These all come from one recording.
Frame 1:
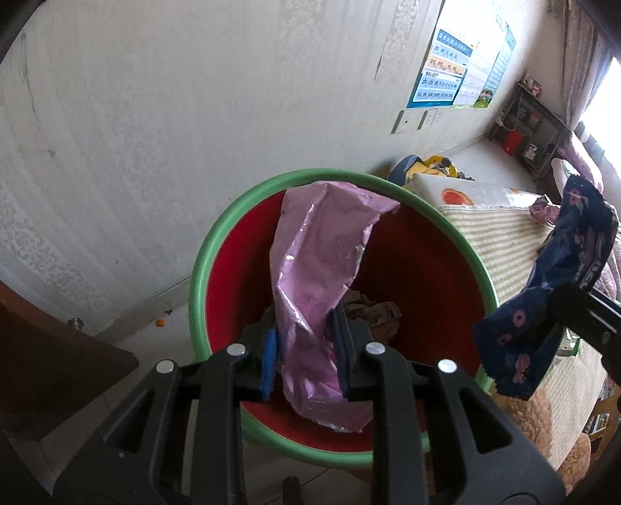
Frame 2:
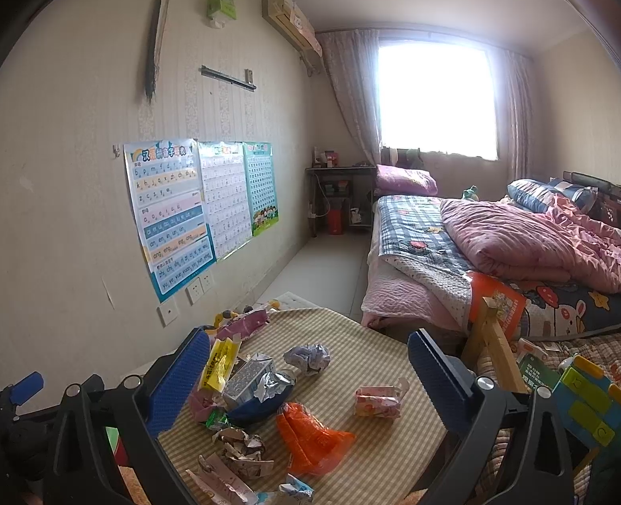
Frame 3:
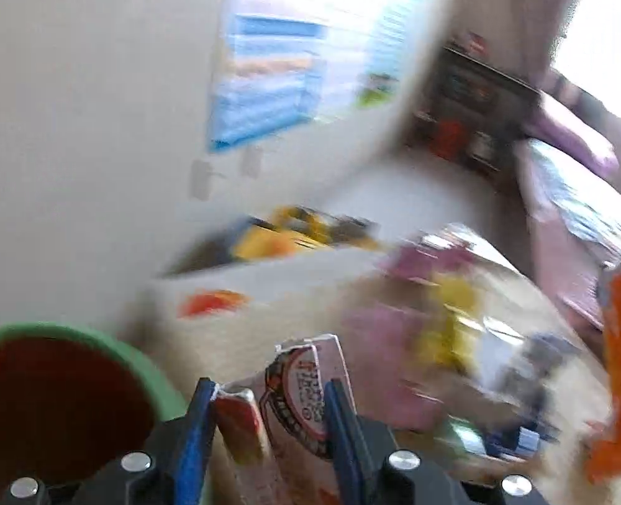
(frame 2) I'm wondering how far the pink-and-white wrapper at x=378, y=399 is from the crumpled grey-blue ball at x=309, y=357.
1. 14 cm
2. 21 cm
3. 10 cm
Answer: 1
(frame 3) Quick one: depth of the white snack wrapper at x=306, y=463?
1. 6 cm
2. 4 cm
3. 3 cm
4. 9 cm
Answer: 4
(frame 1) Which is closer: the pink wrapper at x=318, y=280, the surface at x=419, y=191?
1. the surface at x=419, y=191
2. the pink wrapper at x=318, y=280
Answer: 2
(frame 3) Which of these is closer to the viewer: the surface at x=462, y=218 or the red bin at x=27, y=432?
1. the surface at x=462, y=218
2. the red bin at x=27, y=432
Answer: 2
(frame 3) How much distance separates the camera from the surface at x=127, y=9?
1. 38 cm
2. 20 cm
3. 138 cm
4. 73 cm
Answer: 1
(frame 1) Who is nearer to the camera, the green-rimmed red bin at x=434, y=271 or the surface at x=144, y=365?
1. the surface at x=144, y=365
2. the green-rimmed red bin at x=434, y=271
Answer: 2
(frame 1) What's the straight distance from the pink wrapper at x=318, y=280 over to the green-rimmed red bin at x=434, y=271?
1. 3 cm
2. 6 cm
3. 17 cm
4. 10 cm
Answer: 3
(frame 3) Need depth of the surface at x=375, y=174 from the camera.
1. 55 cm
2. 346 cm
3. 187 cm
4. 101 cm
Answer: 3
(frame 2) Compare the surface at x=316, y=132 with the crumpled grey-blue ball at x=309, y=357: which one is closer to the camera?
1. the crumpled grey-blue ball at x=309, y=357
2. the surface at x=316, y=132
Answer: 1
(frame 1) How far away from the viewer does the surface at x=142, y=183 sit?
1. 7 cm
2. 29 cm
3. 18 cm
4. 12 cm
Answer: 2
